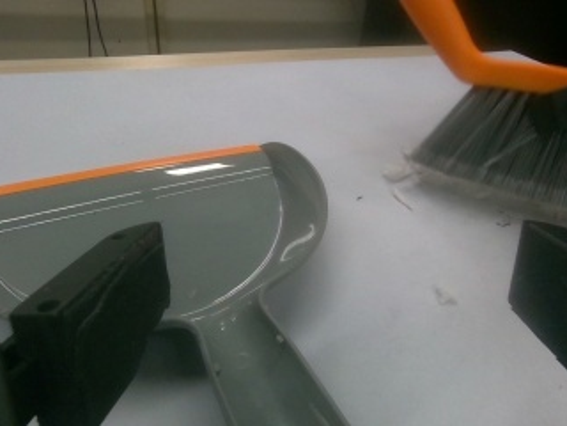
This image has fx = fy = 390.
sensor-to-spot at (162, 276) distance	3.4 inches
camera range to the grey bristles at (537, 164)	9.1 inches
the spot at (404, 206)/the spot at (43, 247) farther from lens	the spot at (404, 206)
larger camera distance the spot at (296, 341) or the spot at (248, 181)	the spot at (248, 181)
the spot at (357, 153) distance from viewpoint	12.0 inches
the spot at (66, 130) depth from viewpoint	11.1 inches
